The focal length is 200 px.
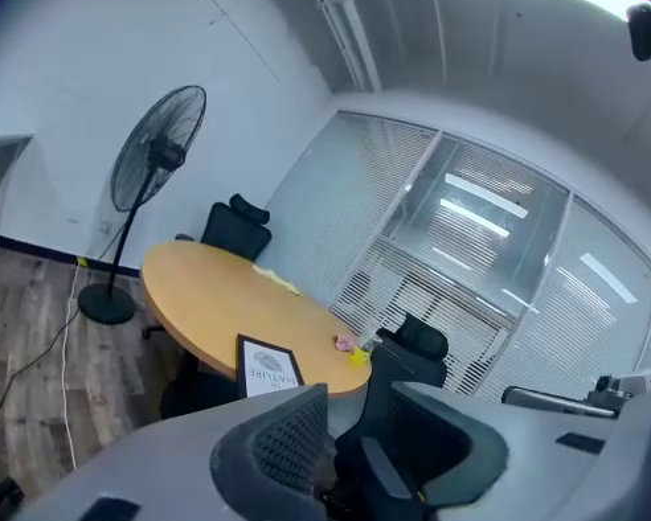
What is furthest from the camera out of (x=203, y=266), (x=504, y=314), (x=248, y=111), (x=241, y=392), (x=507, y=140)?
(x=248, y=111)

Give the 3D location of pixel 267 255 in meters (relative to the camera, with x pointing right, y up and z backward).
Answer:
(-0.490, 0.044, -1.706)

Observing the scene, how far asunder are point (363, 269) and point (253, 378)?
1076mm

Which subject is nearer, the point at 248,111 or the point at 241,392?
the point at 241,392

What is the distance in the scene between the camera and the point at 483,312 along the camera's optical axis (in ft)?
2.979

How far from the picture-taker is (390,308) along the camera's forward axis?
3.821 feet

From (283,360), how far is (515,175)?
176.5 cm

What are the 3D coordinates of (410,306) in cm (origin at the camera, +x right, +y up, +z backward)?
(51.6, -27.3, -111.5)

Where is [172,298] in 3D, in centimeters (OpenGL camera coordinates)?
(-36.8, -7.9, -42.4)

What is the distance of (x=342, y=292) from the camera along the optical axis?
4.381ft

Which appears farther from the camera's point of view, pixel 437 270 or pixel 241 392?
pixel 437 270

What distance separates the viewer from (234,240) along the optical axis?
5.047ft

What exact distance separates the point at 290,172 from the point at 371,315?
1532 millimetres

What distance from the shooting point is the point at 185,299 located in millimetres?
456

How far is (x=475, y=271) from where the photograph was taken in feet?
3.266

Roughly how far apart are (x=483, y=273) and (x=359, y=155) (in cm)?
132.8

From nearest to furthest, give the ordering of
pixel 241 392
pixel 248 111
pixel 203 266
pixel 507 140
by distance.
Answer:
pixel 241 392, pixel 203 266, pixel 507 140, pixel 248 111

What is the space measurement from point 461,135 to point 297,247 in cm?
156.9

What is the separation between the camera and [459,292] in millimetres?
1006

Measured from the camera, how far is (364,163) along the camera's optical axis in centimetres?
155.3

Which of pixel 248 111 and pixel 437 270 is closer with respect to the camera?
pixel 437 270

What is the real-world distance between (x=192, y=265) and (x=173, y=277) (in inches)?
6.39

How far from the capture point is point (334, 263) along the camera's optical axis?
140.0 centimetres
